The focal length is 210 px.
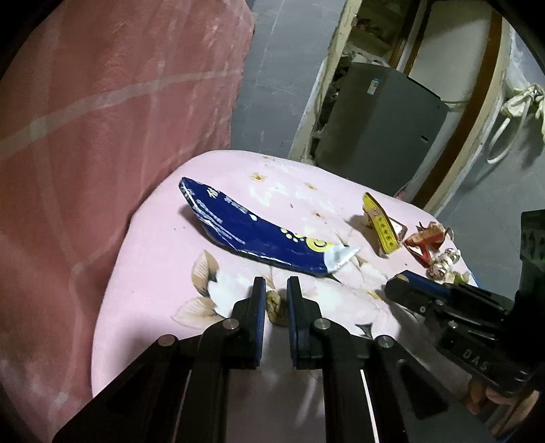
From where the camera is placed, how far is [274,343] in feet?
0.348

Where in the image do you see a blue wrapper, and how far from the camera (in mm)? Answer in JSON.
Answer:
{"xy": [252, 235], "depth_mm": 151}

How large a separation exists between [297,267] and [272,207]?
7.0 centimetres

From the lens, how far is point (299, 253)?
0.502ft

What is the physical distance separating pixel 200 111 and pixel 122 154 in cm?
16.8

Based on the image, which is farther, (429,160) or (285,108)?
(429,160)

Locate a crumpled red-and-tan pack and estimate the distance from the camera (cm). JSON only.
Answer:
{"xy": [426, 240], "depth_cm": 20.6}

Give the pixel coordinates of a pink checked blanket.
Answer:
[102,136]

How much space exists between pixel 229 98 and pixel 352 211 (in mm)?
329

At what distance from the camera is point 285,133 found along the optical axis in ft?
1.924

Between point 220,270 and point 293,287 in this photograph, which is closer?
point 293,287

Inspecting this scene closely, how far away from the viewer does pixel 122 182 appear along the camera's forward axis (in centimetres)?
12.5

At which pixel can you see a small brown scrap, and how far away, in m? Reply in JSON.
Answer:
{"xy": [275, 305], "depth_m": 0.118}

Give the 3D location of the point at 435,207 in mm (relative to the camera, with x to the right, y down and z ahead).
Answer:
(761, -101, 765)

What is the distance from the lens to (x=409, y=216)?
0.929 feet

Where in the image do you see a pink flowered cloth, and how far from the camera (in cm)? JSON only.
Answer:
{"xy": [153, 273], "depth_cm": 11.7}

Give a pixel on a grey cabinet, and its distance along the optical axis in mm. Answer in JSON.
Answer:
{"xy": [378, 116], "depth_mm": 823}

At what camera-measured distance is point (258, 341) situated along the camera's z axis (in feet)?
0.227

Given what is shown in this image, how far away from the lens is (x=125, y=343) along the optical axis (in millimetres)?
81

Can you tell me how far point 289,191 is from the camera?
21.7cm

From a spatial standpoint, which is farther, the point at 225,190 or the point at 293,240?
the point at 225,190

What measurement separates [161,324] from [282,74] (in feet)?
1.968

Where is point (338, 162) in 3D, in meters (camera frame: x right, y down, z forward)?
(0.378, -0.388, 1.130)
